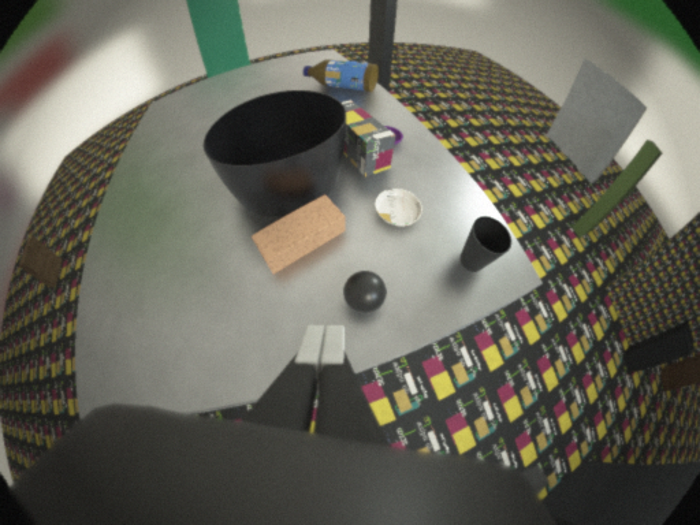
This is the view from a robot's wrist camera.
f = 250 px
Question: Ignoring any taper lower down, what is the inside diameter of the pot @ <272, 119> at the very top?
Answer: 182 mm

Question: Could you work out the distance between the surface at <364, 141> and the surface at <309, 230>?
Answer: 140 mm

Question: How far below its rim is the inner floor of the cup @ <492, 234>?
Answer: 56 mm

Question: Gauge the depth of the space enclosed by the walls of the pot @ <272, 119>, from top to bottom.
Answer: 92 mm

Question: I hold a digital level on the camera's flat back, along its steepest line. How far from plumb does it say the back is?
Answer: 62 degrees

